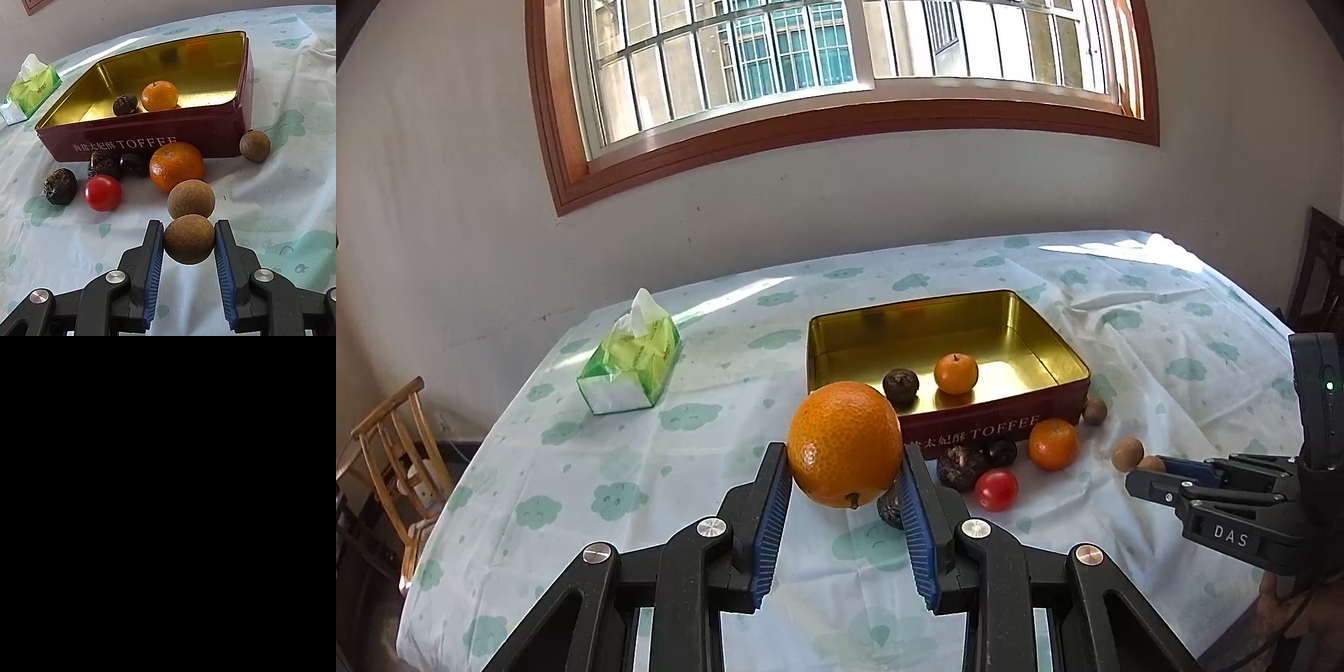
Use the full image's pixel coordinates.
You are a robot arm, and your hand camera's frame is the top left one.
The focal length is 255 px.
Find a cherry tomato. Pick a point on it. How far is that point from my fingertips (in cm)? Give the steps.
Where the fingertips would meet: pixel (190, 233), depth: about 12.9 cm
Cherry tomato: pixel (103, 192), depth: about 19.4 cm
Ahead = object depth - fingertip depth = 19.4 - 12.9 = 6.5 cm
Right of the fingertips: about -6.8 cm
Down from the fingertips: about -1.3 cm
Straight-line distance = sqrt(ahead^2 + right^2 + down^2) = sqrt(6.5^2 + (-6.8)^2 + (-1.3)^2) = 9.5 cm
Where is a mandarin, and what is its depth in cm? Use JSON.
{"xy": [176, 166], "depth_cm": 18.1}
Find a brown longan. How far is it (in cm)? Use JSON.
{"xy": [188, 239], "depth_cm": 10.4}
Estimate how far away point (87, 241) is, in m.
0.186
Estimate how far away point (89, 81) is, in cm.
35.3
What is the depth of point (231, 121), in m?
0.188
